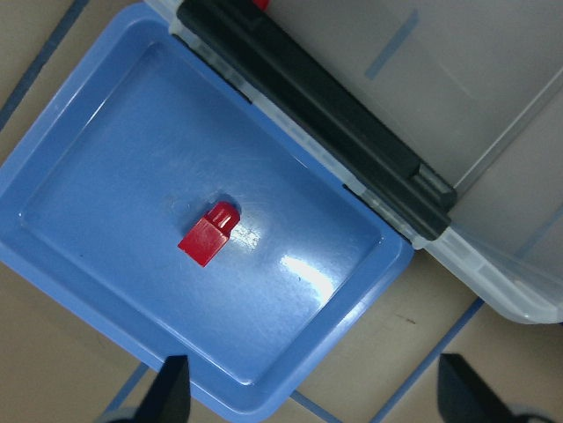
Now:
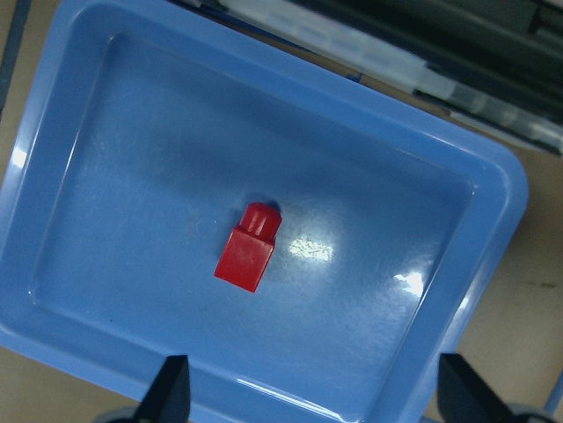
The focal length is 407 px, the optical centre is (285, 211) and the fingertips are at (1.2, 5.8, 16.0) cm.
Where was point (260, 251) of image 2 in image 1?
[217, 239]
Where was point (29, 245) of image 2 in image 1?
[34, 178]
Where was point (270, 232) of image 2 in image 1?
[229, 227]
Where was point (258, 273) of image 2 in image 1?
[211, 254]
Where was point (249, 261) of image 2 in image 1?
[207, 243]
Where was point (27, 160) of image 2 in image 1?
[64, 107]
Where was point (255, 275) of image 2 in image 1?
[208, 255]
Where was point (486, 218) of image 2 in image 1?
[382, 262]
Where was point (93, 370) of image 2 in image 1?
[57, 289]
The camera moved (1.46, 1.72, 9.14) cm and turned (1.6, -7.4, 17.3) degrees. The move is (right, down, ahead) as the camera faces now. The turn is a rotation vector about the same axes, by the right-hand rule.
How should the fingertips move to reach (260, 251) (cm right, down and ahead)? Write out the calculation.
Match in image 1: (217, 239)
Lens distortion: small
Corrected for the turn = (217, 239) rotated by (-1.6, 7.4, -17.3) degrees = (282, 261)
Shift in x = 282 - 260 = 22 px
Pixels from centre = 282 - 285 = -3 px
Depth = (focal length × move right - pixels from centre × move ahead) / shift = (407 × 1.46 - (-3) × 9.14) / 22 = (594.22 - (-27.42)) / 22 = 621.64 / 22 = 28.3 cm
Right of the camera = (x - centre x) × depth / focal length = (260 - 285) × 28.3 / 407 = -1.7 cm
Down from the camera = (y - centre y) × depth / focal length = (251 - 211) × 28.3 / 407 = 2.8 cm
Offset = (right, down, depth) - fingertips = (-1.7, 2.8, 28.3) - (1.2, 5.8, 16.0) = (-2.9, -3.0, 12.3) cm
Between the fingers? no
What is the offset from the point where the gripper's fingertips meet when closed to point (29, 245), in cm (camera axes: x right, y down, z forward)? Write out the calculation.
Match in image 1: (34, 178)
Lens distortion: small
Corrected for the turn = (34, 178) rotated by (-1.6, 7.4, -17.3) degrees = (104, 255)
Shift in x = 104 - 29 = 75 px
Pixels from centre = 104 - 285 = -181 px
Depth = (focal length × move right - pixels from centre × move ahead) / shift = (407 × 1.46 - (-181) × 9.14) / 75 = (594.22 - (-1654.34)) / 75 = 2248.56 / 75 = 30.0 cm
Right of the camera = (x - centre x) × depth / focal length = (29 - 285) × 30.0 / 407 = -18.9 cm
Down from the camera = (y - centre y) × depth / focal length = (245 - 211) × 30.0 / 407 = 2.5 cm
Offset = (right, down, depth) - fingertips = (-18.9, 2.5, 30.0) - (1.2, 5.8, 16.0) = (-20.1, -3.3, 14.0) cm
Between the fingers? no
